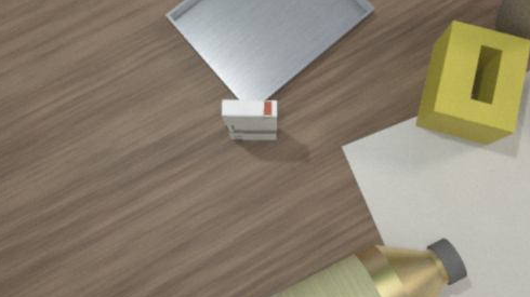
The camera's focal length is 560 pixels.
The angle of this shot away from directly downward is 9°.
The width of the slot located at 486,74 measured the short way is 16 mm.
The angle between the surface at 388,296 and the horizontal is 4°.
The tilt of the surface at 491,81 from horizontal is 89°.
